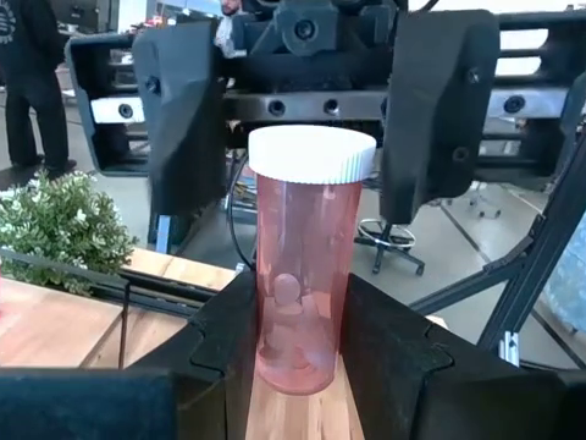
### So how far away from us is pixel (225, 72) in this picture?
Approx. 0.149 m

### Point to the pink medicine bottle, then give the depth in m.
(299, 256), 0.088 m

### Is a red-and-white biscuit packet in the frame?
No

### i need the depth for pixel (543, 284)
Approx. 0.585 m

